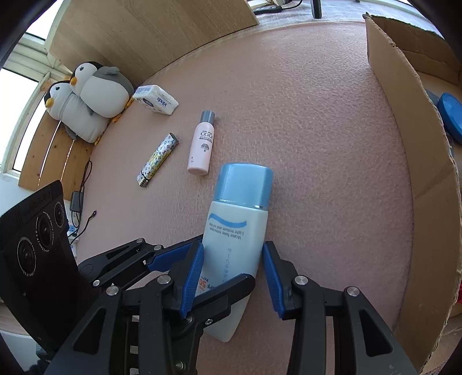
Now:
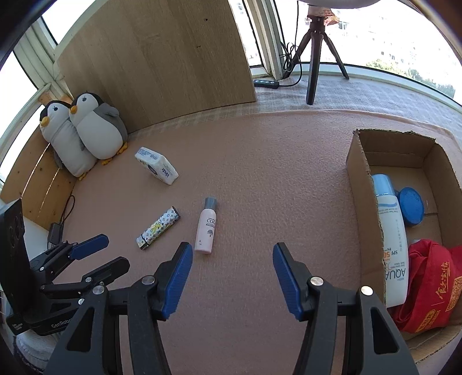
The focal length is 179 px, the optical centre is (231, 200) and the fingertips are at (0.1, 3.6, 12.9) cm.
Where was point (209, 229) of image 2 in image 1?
[203, 143]
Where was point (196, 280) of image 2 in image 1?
[192, 210]
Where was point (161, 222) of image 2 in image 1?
[159, 152]
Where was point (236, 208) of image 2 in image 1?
[237, 117]
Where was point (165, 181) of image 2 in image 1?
[164, 112]
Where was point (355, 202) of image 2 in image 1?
[389, 101]
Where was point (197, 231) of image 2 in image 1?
[190, 147]
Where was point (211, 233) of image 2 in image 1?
[206, 147]
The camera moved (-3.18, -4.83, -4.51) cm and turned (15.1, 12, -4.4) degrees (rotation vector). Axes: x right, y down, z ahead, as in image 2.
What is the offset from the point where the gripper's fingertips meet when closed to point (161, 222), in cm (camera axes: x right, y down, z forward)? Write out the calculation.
Match in image 1: (159, 152)
Lens distortion: small
Corrected for the turn = (159, 152) rotated by (-15.1, -12, 4.4) degrees = (117, 191)
Disparity in x = 117 - 161 = -44 px
Pixels from centre = 117 - 231 = -114 px
Depth = (focal length · move right - pixels from centre · move ahead) / disparity = (179 · (-3.18) - (-114) · (-4.51)) / (-44) = (-569.22 - 514.14) / (-44) = -1083.36 / (-44) = 24.6 cm
Right of the camera ≈ -10.2 cm
Down from the camera ≈ 3.3 cm
From the fingertips = (right, down, depth) - fingertips = (-10.2, 3.3, 24.6) - (0.1, 3.6, 12.9) = (-10.3, -0.3, 11.7) cm
Between the fingers? no
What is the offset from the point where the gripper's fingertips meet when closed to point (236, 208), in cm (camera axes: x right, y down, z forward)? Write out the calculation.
Match in image 1: (237, 117)
Lens distortion: too large to triangulate
Depth by eye ≈ 22.8 cm
Right of the camera = (x - centre x) · depth / focal length = (236 - 231) · 22.8 / 179 = 0.6 cm
Down from the camera = (y - centre y) · depth / focal length = (208 - 200) · 22.8 / 179 = 1.0 cm
From the fingertips = (right, down, depth) - fingertips = (0.6, 1.0, 22.8) - (0.1, 3.6, 12.9) = (0.5, -2.6, 9.9) cm
Between the fingers? no
